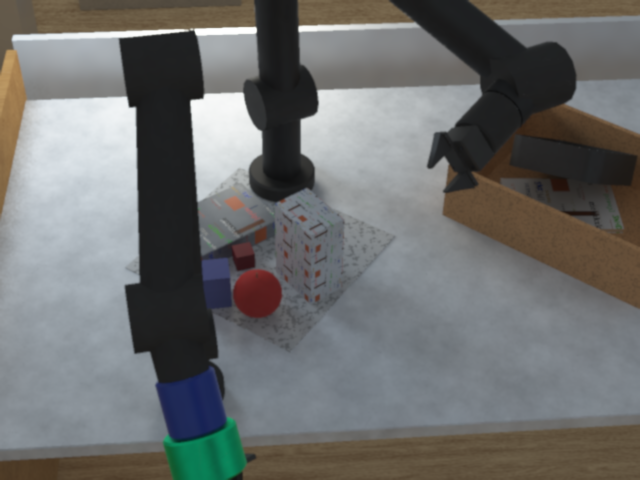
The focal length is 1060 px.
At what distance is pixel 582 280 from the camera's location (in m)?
1.864

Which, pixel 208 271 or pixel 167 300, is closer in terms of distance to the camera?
pixel 167 300

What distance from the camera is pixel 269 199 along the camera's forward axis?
78.93 inches

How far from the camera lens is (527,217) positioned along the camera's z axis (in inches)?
73.31

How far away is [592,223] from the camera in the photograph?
77.11 inches

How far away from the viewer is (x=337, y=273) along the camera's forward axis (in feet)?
5.945

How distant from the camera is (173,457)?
1150mm

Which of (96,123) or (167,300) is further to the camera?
(96,123)

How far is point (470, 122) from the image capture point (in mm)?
1501

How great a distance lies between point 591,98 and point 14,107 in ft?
3.959

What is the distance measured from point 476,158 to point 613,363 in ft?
1.549

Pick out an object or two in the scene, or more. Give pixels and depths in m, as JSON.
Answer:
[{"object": "bin", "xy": [573, 160], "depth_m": 1.871}, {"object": "box", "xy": [309, 245], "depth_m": 1.724}]

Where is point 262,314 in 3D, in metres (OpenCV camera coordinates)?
(-0.095, 0.124, 1.757)

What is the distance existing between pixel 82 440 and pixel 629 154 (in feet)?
3.677

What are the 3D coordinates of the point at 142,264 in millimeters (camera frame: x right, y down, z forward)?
(-192, 26, 1147)

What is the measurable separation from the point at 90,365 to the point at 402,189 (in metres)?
0.695

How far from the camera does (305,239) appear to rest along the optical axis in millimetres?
1727

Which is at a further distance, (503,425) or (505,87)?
(503,425)
